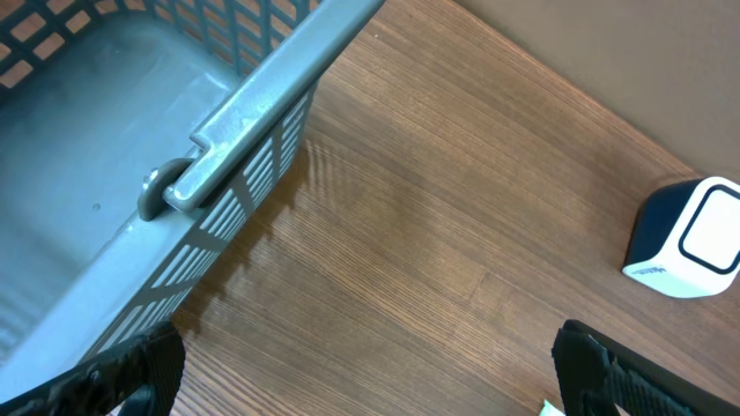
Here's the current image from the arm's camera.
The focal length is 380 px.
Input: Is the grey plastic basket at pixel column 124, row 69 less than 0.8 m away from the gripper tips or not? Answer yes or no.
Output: Yes
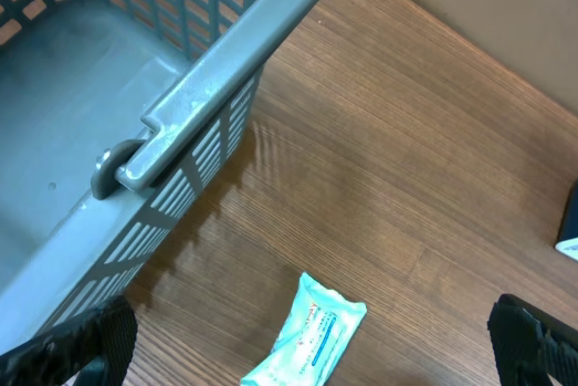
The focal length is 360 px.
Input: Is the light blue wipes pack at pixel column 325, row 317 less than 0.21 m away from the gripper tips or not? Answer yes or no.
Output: No
